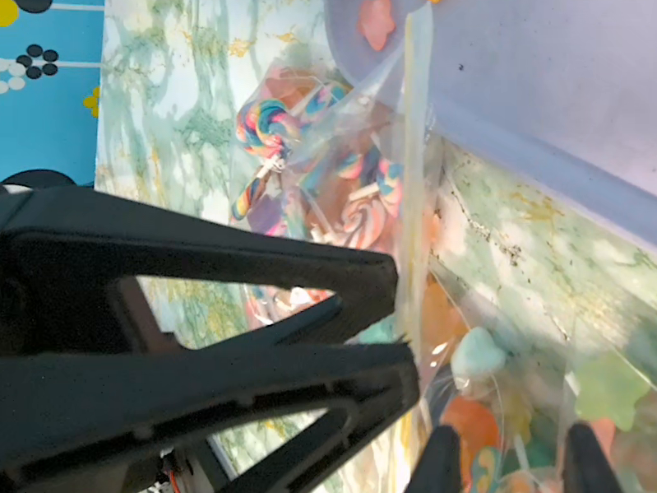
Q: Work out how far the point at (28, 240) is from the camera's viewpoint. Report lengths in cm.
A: 14 centimeters
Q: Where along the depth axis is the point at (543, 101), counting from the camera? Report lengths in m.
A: 0.16 meters
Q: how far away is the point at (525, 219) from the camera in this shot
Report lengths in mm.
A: 182 millimeters
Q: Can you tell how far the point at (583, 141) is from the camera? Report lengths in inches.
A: 6 inches
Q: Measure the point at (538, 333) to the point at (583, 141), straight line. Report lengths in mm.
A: 66 millimeters
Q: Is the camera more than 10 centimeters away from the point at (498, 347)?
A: yes
